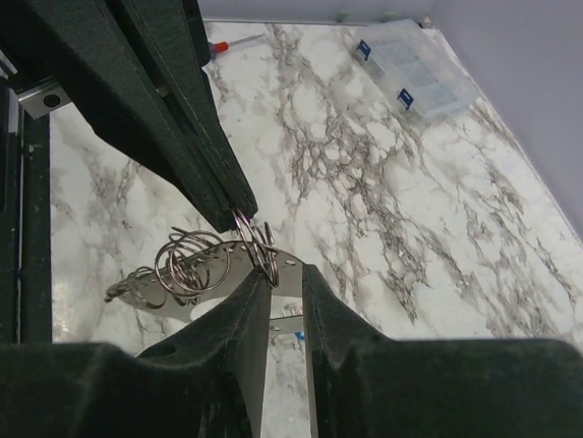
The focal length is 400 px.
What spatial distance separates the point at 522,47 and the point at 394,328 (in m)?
0.533

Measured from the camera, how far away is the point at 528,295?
1.709ft

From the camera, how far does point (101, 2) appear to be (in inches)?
4.46

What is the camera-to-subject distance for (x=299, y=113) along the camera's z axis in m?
0.600

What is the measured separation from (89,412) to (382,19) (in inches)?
36.76

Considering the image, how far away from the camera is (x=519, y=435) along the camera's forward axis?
0.028m

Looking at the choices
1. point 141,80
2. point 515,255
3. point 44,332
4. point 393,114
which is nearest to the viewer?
point 141,80

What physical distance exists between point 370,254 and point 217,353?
1.465 feet

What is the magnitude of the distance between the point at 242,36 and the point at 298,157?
0.258 m

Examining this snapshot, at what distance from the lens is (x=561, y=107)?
60.8 cm

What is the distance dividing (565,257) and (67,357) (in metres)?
0.683

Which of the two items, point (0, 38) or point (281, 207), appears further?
point (281, 207)

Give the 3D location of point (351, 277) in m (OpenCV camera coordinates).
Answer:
(0.073, 0.071, 0.480)

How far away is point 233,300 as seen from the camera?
105mm

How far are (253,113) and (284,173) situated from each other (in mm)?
111

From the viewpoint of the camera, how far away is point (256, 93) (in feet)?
1.979

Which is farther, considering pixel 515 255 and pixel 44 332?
pixel 515 255

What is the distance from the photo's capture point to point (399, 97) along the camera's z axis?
0.627m

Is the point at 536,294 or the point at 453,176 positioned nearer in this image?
the point at 536,294

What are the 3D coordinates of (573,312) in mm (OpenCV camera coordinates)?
(382, 126, 523)

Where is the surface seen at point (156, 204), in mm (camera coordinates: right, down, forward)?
(-160, -17, 475)

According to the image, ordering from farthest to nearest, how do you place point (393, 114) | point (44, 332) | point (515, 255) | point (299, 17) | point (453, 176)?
point (299, 17) > point (393, 114) > point (453, 176) > point (515, 255) > point (44, 332)

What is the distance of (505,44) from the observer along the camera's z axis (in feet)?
2.254
